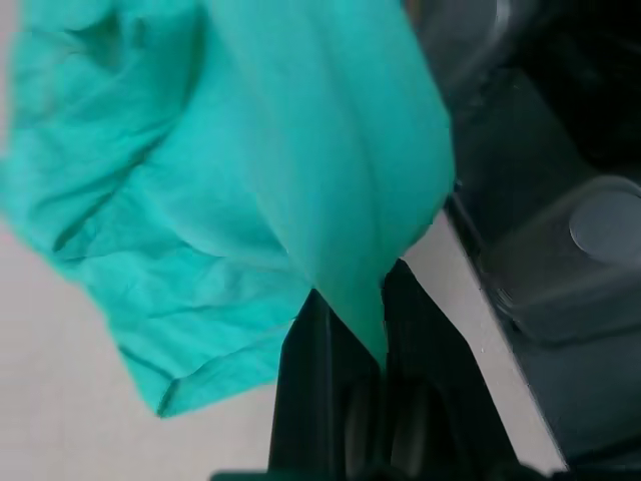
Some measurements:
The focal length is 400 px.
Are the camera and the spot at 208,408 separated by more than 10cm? Yes
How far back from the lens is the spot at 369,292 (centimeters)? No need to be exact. ~7cm
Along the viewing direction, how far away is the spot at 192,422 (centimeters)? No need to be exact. ~20cm
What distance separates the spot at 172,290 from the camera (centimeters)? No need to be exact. ~19cm
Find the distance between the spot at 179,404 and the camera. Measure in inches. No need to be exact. ~7in
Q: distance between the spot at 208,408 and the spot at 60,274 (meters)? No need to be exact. ~0.11m
